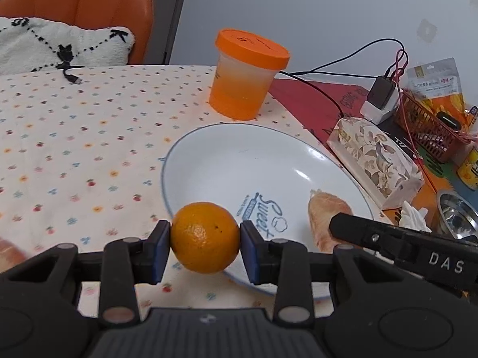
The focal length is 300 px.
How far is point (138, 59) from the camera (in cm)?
76.6
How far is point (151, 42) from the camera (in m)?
1.744
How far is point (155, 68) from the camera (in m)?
0.494
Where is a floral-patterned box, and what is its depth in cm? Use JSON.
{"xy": [373, 159], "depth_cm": 35.1}
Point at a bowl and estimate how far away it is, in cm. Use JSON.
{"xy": [456, 221], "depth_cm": 32.5}
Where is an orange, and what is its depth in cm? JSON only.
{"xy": [204, 239], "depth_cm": 13.7}
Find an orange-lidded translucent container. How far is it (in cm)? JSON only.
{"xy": [248, 65], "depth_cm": 36.6}
